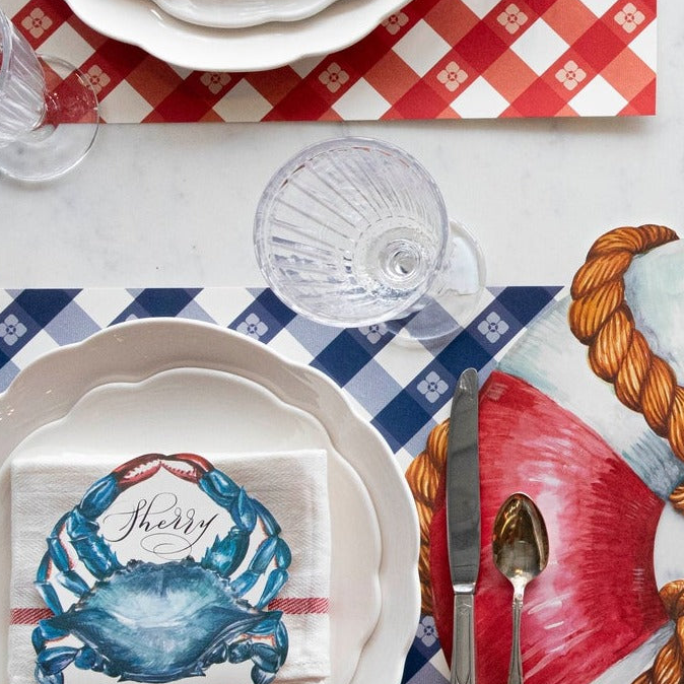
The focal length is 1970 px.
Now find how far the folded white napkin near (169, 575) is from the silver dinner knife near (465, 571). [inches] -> 6.3 inches
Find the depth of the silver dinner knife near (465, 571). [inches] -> 42.7 inches
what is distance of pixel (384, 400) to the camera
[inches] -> 43.8 inches
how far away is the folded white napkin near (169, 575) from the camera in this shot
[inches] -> 41.6 inches
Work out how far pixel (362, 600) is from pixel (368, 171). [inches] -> 9.2 inches
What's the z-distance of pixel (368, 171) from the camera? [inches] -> 42.5 inches
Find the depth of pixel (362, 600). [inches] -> 42.3 inches
